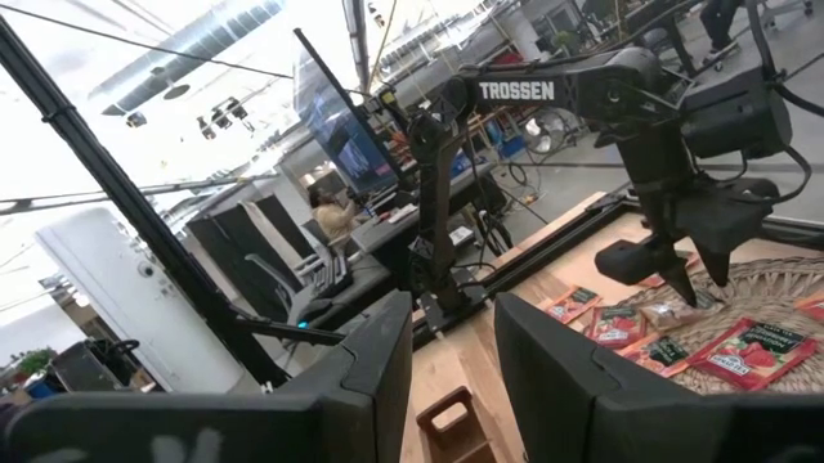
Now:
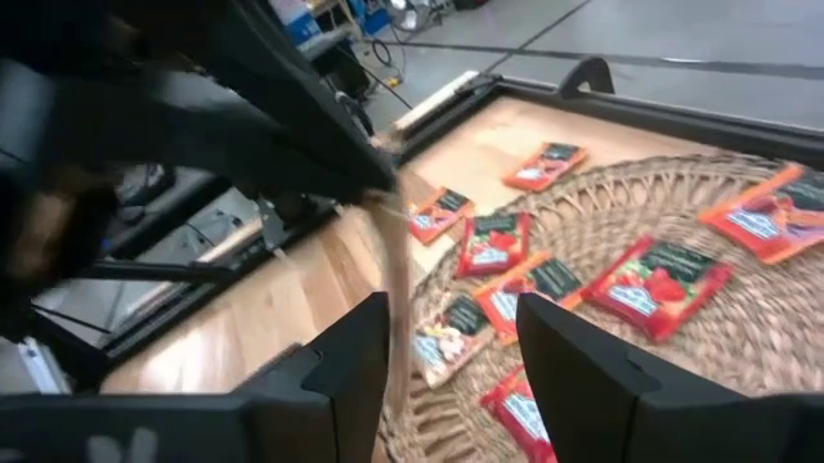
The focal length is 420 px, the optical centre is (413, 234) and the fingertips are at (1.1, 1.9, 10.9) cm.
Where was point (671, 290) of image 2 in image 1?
[763, 357]
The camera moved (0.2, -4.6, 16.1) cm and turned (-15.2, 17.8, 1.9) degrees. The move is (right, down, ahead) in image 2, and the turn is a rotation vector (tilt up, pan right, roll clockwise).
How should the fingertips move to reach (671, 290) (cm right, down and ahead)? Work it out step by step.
Match in image 1: (763, 357)
Lens distortion: small
With the camera's turn undone = (763, 357) rotated by (15.2, -17.8, -1.9) degrees = (577, 224)
Shift in x = 577 - 671 = -94 px
Pixels from centre = 577 - 413 = 164 px
Depth = (focal length * move right - pixels from centre * move ahead) / shift = (420 * 0.2 - 164 * 16.1) / (-94) = (84 - 2640.4) / (-94) = -2556.4 / (-94) = 27.2 cm
Right of the camera ~ 16.9 cm
Down from the camera ~ 3.6 cm
Offset = (right, down, depth) - fingertips = (16.9, 3.6, 27.2) - (1.1, 1.9, 10.9) = (15.8, 1.7, 16.3) cm
Would closing now pinch that exact spot? no
